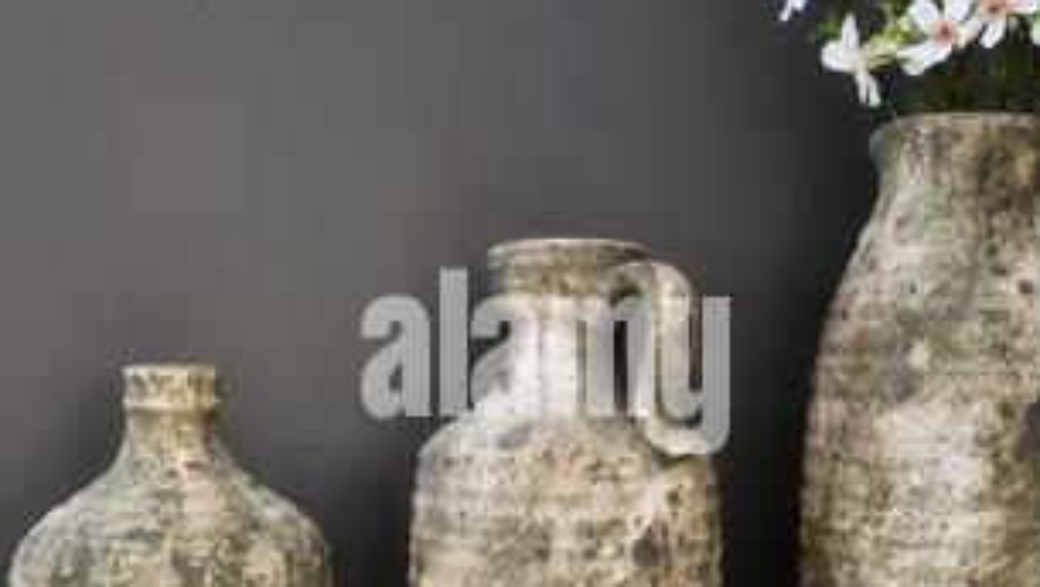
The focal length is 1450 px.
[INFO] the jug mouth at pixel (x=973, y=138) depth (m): 0.63
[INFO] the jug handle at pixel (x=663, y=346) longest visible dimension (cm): 8
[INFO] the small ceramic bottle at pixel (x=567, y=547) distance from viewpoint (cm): 61
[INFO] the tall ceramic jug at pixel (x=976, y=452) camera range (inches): 24
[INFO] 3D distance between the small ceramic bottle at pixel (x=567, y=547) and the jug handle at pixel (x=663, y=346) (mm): 96
